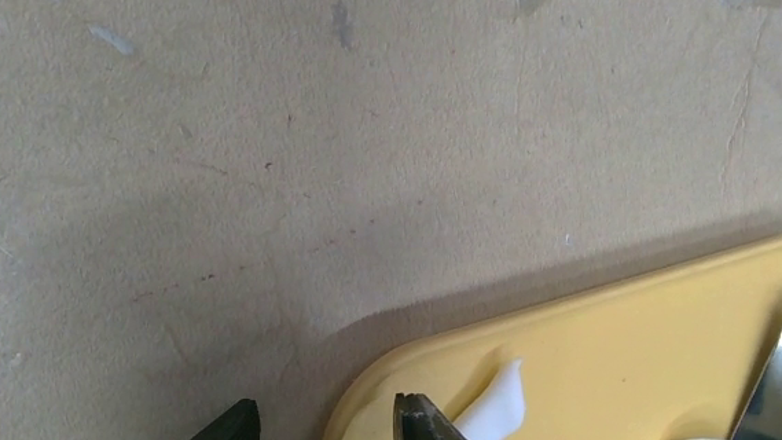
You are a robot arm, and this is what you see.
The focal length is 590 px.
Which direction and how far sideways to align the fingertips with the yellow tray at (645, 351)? right by 10.3 cm
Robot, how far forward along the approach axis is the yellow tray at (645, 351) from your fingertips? about 4.0 cm
